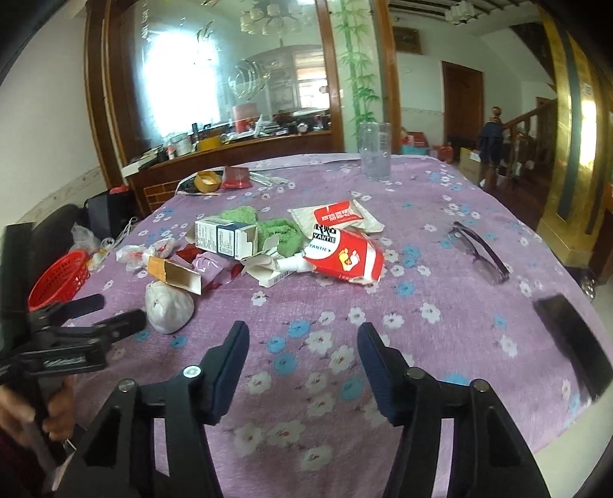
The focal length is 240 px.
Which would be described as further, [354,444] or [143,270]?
[143,270]

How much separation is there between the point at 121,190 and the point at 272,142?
99.0cm

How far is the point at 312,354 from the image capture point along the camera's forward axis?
0.196 meters

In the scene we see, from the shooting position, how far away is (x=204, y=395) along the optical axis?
65mm

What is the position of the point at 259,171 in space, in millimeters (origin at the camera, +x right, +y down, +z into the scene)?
(-144, -313, 734)

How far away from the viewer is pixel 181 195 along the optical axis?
0.632m

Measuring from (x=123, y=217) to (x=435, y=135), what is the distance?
15.964 feet

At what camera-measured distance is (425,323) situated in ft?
0.671

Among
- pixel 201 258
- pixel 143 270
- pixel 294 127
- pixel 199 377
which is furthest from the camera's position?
pixel 294 127

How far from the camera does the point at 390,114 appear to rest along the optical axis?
31.40 inches

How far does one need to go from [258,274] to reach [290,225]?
7.9 cm

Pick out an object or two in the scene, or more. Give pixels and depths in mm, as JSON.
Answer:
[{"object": "torn red-and-white packet", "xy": [345, 259], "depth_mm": 252}, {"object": "eyeglasses", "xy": [479, 249], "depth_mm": 279}]

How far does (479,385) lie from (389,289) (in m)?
0.194

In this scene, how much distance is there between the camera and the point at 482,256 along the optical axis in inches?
10.48

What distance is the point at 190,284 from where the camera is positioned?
241mm

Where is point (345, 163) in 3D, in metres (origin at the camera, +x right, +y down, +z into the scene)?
(0.137, -0.323, 0.693)

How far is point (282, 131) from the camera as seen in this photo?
2.869 feet

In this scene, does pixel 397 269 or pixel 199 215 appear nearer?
pixel 397 269
